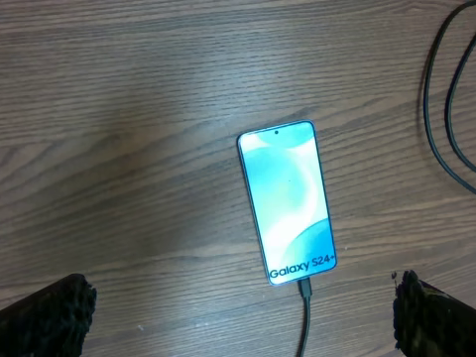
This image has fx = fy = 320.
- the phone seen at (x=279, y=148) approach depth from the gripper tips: 0.217 m
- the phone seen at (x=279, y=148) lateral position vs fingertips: Right by 0.030 m
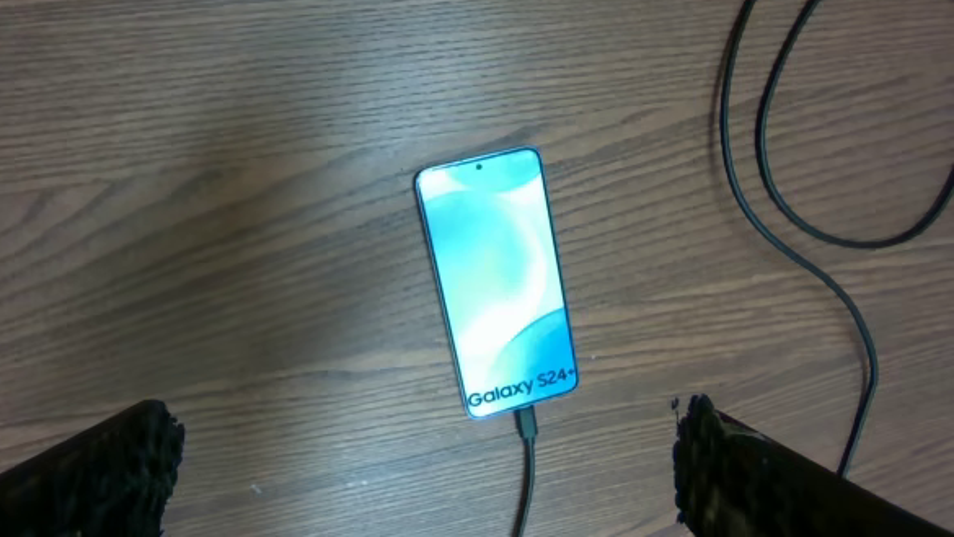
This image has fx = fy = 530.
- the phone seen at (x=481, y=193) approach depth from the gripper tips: 0.217 m
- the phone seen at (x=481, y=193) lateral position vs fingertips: Right by 0.028 m
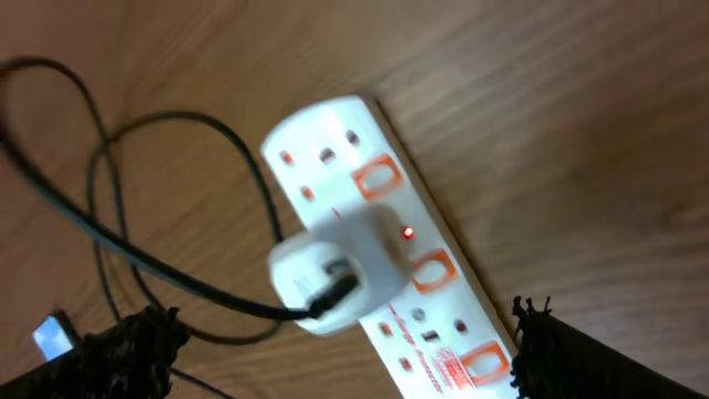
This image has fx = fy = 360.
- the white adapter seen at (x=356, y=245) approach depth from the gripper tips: 0.061 m
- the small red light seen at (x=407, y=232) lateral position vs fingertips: Right by 0.027 m
